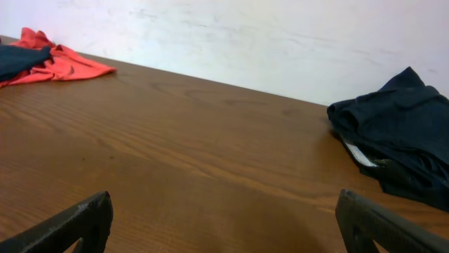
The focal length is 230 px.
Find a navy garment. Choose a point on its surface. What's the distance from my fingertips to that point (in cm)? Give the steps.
Where the fingertips would meet: at (221, 209), depth ~ 9.5 cm
Navy garment: at (393, 121), depth ~ 41.6 cm
Forward = object depth - fingertip depth = 41.6 - 9.5 = 32.1 cm
Right of the fingertips ~ 31.6 cm
Down from the fingertips ~ -4.1 cm
Distance = sqrt(forward**2 + right**2 + down**2) = sqrt(32.1**2 + 31.6**2 + (-4.1)**2) = 45.2 cm
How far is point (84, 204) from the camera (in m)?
0.080
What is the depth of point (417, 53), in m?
0.475
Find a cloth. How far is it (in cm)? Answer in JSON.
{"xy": [67, 66], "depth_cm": 58.1}
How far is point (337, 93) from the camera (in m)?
0.558
